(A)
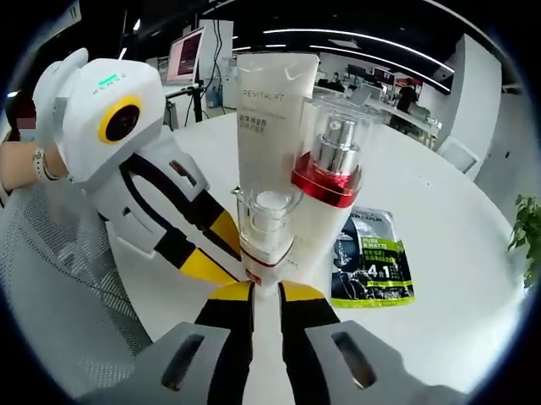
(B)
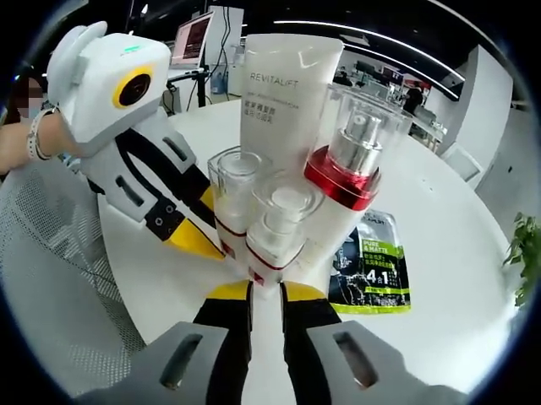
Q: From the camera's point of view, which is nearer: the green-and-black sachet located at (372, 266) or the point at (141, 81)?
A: The point at (141, 81).
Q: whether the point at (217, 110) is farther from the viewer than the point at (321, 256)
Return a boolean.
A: True
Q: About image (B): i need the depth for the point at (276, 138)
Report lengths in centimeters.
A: ~9.1 cm.
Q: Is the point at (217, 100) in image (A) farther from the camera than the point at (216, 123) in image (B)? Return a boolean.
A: True
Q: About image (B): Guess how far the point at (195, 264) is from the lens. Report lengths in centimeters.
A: ~16.7 cm.
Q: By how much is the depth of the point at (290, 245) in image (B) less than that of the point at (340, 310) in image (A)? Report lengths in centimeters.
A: 5.7 cm.
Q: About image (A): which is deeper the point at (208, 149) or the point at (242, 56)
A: The point at (208, 149).
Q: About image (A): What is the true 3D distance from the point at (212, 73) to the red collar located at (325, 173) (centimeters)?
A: ~439.3 cm.
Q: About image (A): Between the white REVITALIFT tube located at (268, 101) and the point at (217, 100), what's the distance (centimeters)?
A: ~407.7 cm.
